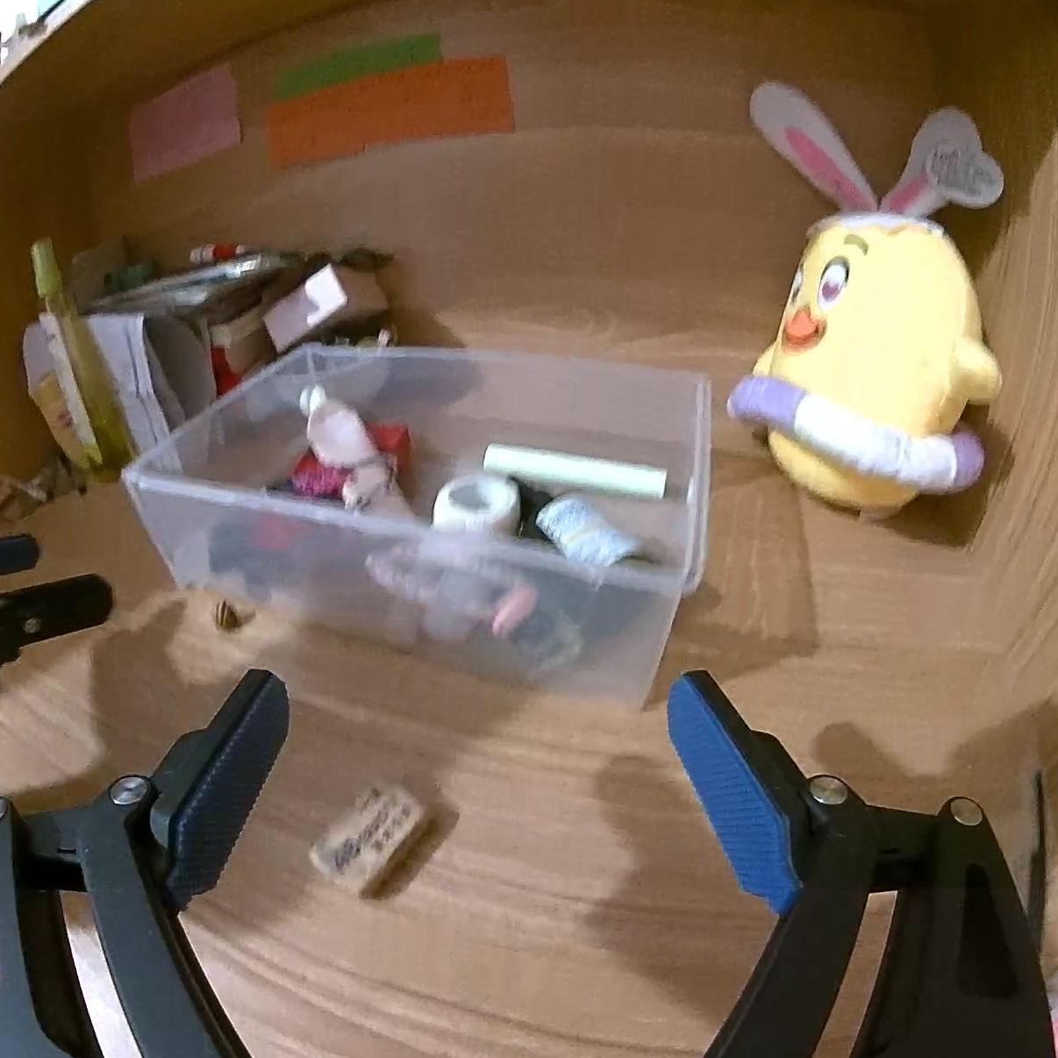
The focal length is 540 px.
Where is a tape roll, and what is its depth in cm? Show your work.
Position in the image: (475, 502)
Opposite edges: (437, 497), (521, 509)
Size in the image = sqrt((521 - 437)^2 + (509 - 497)^2) = 85 px
True size ≈ 3.8 cm
Depth = focal length * true size / size in the image = 540 * 3.8 / 85 = 24.1 cm
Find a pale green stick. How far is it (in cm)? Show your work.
Position in the image: (572, 473)
Opposite edges: (484, 458), (667, 484)
Size in the image = sqrt((667 - 484)^2 + (484 - 458)^2) = 185 px
True size ≈ 10.9 cm
Depth = focal length * true size / size in the image = 540 * 10.9 / 185 = 31.8 cm
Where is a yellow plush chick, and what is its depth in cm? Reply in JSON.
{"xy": [878, 366], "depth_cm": 20.1}
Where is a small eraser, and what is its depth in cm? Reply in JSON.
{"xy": [370, 841], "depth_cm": 15.4}
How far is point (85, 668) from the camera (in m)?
0.23
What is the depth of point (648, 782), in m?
0.17
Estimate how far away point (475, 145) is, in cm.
32.2
